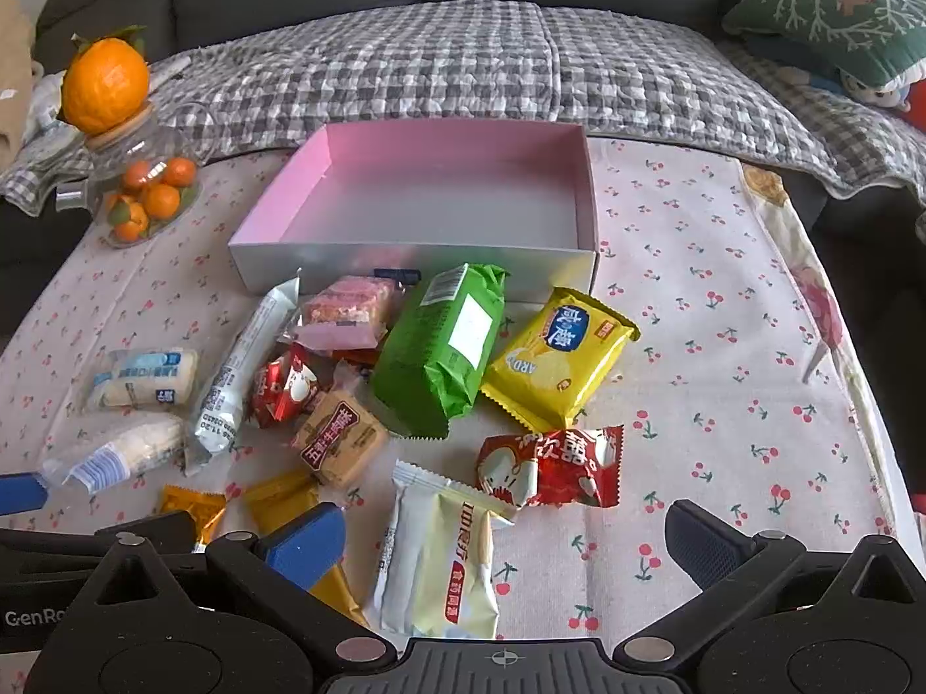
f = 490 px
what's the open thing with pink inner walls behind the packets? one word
Box
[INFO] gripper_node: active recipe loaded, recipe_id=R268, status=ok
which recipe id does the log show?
R268
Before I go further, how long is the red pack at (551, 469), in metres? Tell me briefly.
Around 0.068 meters, longest side.
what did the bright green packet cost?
Can't tell from the photo.
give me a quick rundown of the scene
A table with a cherry-print cloth holds a bunch of small wrapped snacks in front of an open, empty box. A clear glass container with orange fruit sits at the left, and a sofa with a checkered cover is behind. Black gripper parts with blue pads show along the bottom edge.
